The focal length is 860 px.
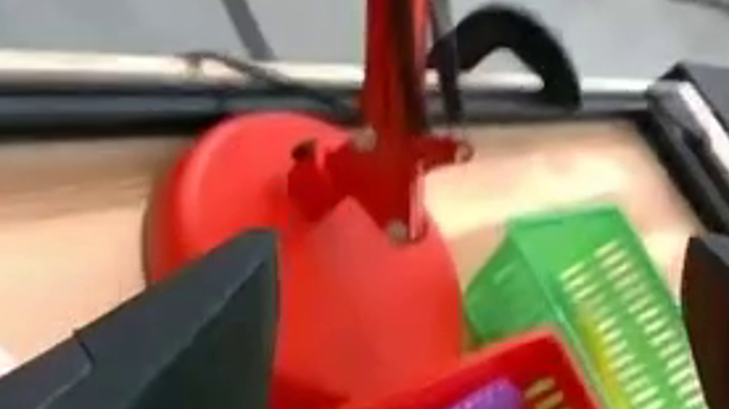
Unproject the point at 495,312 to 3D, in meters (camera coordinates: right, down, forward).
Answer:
(0.063, 0.051, 0.413)

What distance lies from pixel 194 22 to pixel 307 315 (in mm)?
1577

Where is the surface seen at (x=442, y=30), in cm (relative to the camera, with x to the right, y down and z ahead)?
(3.0, -6.7, 32.2)

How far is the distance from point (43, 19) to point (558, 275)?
52.15 inches

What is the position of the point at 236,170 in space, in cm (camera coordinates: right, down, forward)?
(-5.2, -1.5, 35.5)

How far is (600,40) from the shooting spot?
3.187 metres

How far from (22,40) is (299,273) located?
1324mm

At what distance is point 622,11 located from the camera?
3.518m

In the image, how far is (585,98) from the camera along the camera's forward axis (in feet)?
2.075

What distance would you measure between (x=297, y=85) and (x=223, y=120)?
55mm

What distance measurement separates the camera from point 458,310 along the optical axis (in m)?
0.390

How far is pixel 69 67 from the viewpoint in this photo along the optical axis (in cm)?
34.4

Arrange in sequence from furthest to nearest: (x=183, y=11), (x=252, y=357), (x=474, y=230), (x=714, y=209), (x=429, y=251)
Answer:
(x=183, y=11)
(x=714, y=209)
(x=474, y=230)
(x=429, y=251)
(x=252, y=357)

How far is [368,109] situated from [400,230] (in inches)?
1.92

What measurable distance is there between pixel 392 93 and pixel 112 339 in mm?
254

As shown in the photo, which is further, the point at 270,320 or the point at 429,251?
the point at 429,251

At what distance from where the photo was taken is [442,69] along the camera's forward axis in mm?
325

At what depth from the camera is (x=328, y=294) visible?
1.144 ft

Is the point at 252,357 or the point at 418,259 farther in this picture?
the point at 418,259

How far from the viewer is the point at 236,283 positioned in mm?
88

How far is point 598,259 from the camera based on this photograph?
480 mm

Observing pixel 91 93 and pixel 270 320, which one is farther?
pixel 91 93

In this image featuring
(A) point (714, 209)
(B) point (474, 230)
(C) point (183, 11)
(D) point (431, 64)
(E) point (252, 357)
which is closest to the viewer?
(E) point (252, 357)
